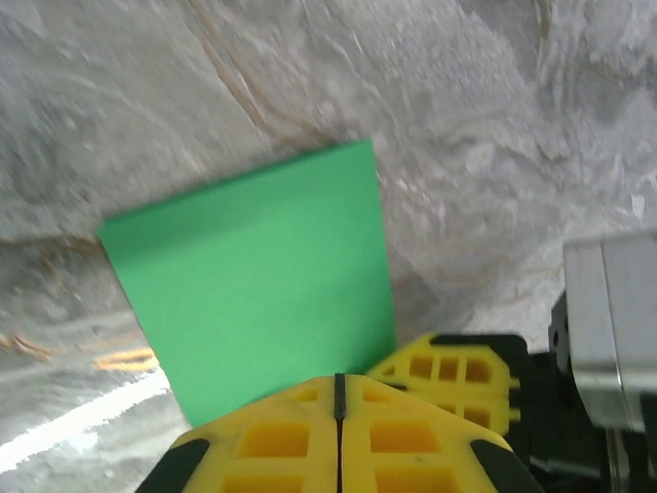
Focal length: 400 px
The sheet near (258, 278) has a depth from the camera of 14.2 cm.
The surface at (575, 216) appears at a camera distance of 28.0 cm.
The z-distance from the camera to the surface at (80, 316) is 11.4 cm.
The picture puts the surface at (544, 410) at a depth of 13.9 cm.
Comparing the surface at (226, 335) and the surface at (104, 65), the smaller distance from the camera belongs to the surface at (104, 65).
